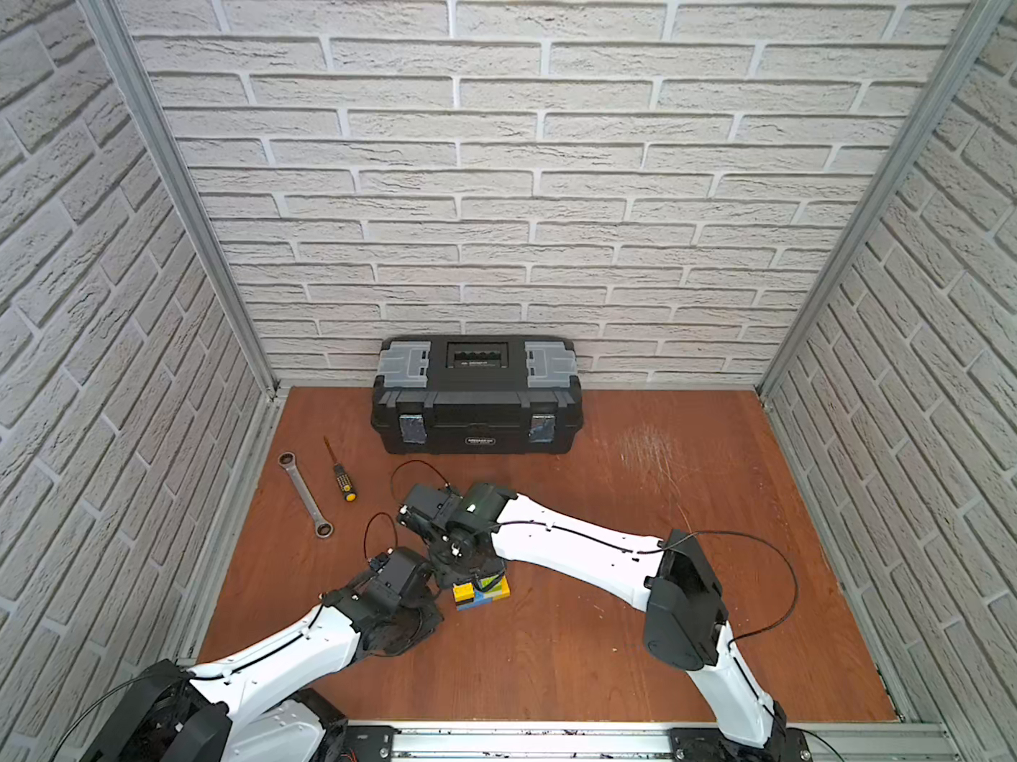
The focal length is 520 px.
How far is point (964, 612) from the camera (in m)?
0.741
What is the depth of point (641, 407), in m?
1.197
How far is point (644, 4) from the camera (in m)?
0.711
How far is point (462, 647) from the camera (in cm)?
85.7
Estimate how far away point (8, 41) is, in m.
0.580
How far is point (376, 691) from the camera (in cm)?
81.8
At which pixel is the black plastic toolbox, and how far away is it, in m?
(433, 395), 0.970 m
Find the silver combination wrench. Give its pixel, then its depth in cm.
(322, 528), 98.6 cm
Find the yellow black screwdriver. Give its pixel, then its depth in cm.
(344, 482), 102.5 cm
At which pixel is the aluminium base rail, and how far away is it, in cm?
(440, 760), 77.1 cm
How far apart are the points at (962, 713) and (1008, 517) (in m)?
0.306
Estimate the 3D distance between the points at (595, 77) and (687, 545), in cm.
69.4
